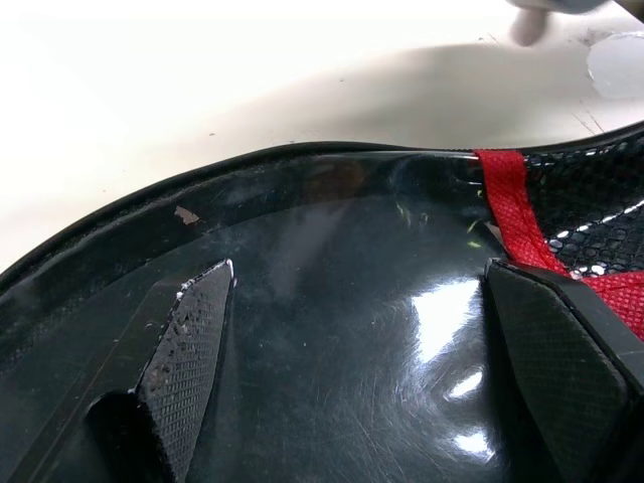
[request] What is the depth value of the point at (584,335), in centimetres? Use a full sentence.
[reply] The depth of the point at (584,335) is 6.5 centimetres.
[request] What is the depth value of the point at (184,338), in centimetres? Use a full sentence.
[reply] The depth of the point at (184,338) is 7.3 centimetres.
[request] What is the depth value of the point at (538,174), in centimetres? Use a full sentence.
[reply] The depth of the point at (538,174) is 11.3 centimetres.
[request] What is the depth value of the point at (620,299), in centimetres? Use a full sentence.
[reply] The depth of the point at (620,299) is 10.1 centimetres.
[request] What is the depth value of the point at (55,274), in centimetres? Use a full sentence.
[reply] The depth of the point at (55,274) is 10.0 centimetres.
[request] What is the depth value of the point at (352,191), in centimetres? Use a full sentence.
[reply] The depth of the point at (352,191) is 12.0 centimetres.
